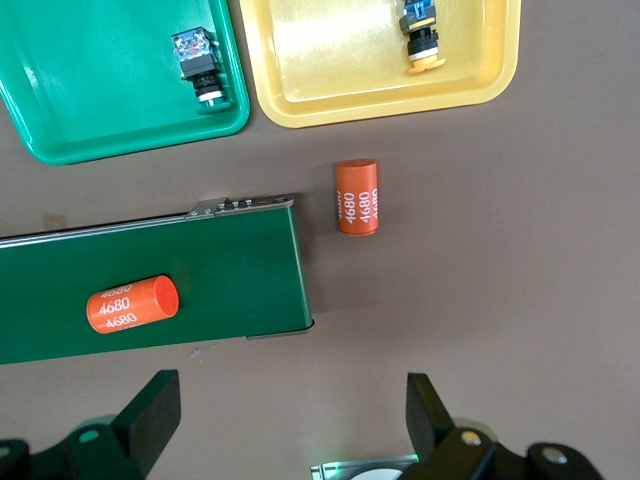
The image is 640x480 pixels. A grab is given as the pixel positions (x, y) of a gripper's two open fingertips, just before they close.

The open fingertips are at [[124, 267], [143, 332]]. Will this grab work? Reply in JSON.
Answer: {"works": true}

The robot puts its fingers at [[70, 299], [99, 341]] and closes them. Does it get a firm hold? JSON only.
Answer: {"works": false, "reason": "misses"}

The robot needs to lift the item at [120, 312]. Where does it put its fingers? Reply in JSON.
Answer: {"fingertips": [[122, 276], [147, 325]]}

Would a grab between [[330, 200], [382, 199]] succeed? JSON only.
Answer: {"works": true}

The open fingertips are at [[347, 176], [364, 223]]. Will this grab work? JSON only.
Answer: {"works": false, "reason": "too_narrow"}

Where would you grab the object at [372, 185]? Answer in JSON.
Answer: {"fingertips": [[328, 196], [383, 194]]}

